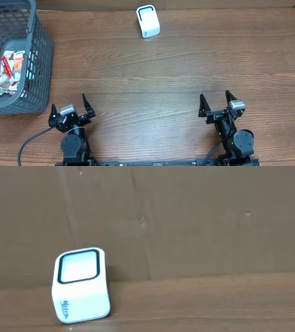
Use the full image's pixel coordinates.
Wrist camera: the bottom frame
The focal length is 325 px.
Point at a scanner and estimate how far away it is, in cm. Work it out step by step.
Pixel: (82, 284)
Endpoints: (52, 289), (107, 282)
Span in the image = √((107 - 52)² + (289 - 282)²) = 55 px
Actual span ≈ 8.9 cm
Distance from the camera = focal length × actual span / span in the image = 325 × 8.9 / 55 = 52.6 cm
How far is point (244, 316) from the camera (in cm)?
48.2
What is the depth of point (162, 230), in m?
0.62
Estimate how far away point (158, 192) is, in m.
0.59
